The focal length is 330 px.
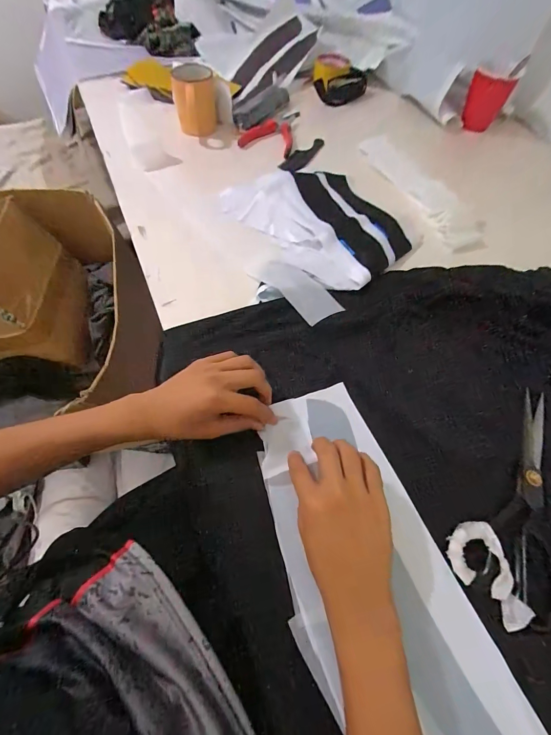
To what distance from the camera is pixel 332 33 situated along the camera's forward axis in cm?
80.2

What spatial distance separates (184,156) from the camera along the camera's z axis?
685mm

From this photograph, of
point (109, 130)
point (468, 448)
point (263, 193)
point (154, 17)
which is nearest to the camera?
point (468, 448)

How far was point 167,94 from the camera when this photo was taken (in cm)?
78.1

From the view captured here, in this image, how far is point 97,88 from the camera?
78.7 cm

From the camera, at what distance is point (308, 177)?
0.617 meters

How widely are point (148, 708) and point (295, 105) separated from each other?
106.2cm

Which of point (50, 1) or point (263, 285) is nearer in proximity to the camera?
point (263, 285)

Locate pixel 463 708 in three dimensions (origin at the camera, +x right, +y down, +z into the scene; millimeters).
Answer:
(149, 270, 264)

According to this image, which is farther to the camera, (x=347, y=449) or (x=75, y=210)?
(x=75, y=210)

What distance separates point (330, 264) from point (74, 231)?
0.714m

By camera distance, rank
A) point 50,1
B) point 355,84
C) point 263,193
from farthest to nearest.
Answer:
point 50,1, point 355,84, point 263,193

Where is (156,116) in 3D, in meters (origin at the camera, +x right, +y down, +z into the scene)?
(-0.281, -0.593, 0.786)

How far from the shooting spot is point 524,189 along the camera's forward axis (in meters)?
0.710

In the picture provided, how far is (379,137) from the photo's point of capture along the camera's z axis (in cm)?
66.8

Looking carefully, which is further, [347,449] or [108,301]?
[108,301]

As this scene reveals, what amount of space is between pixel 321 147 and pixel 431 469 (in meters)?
0.660

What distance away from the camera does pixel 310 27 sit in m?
0.812

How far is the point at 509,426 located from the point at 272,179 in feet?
1.780

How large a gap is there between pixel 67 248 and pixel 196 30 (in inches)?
28.54

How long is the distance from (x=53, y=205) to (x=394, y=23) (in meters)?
0.905

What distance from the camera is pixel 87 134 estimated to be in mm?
1192

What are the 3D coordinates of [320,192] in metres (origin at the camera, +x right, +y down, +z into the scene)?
(0.080, -0.307, 0.586)
